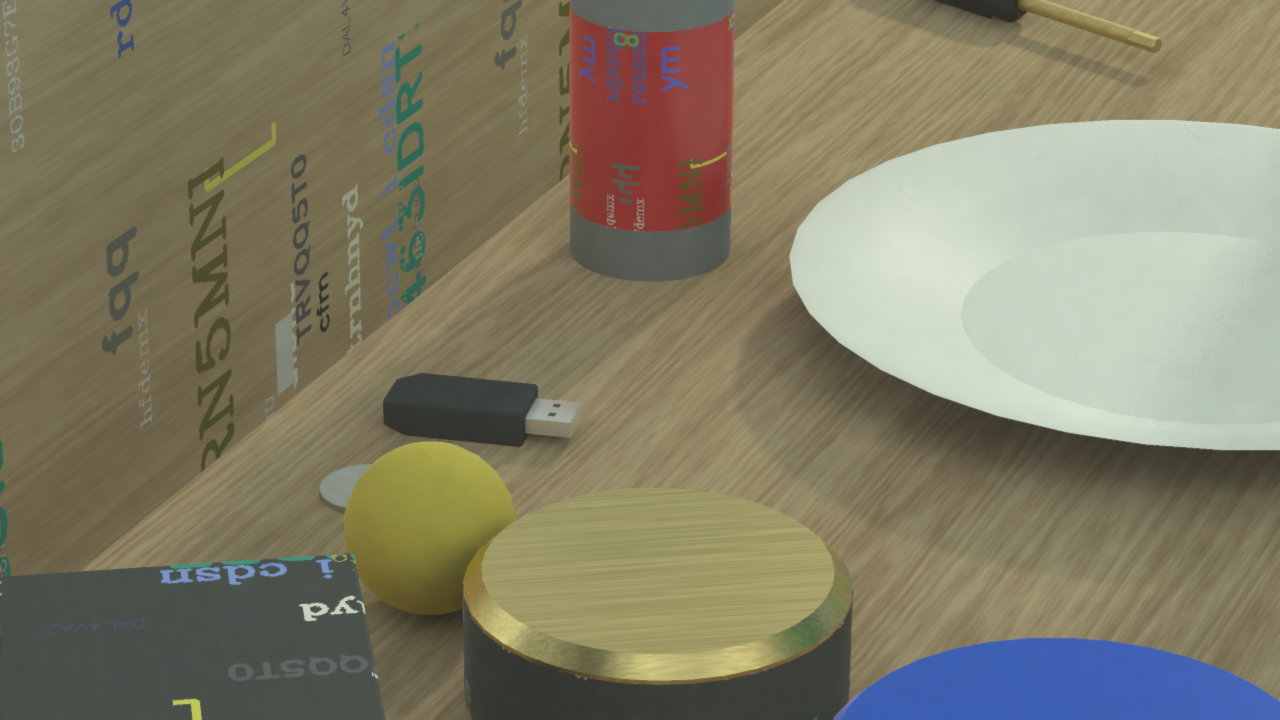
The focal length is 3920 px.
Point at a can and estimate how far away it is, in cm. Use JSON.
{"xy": [656, 613], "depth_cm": 83.6}
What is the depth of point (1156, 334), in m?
1.041
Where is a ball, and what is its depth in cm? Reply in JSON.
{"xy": [423, 524], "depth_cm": 88.3}
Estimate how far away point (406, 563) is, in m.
0.885
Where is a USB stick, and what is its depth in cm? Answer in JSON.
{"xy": [475, 410], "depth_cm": 98.4}
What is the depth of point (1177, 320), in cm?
104.9
